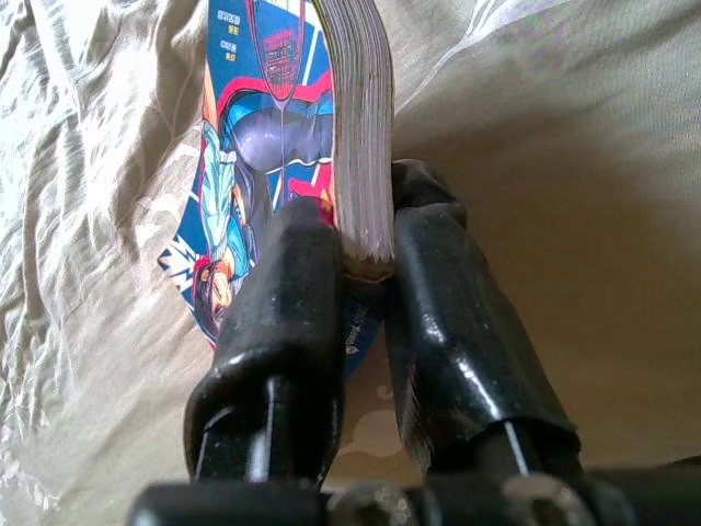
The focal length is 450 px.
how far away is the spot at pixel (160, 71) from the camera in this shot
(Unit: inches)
10.7 inches.
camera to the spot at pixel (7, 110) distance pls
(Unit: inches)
16.3 inches.
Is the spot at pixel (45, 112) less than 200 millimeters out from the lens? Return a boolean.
False
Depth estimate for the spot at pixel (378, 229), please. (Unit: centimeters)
7.3 centimeters.
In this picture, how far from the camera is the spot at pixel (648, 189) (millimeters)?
128 millimeters.
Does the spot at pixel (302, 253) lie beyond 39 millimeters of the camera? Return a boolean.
True
